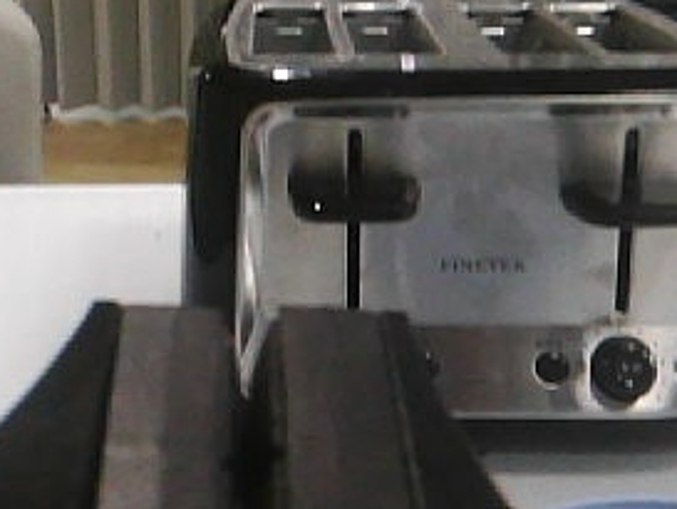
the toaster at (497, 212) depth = 20 inches
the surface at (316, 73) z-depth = 20 inches
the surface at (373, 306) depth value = 21 inches
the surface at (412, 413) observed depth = 4 inches
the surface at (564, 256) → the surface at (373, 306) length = 3 inches
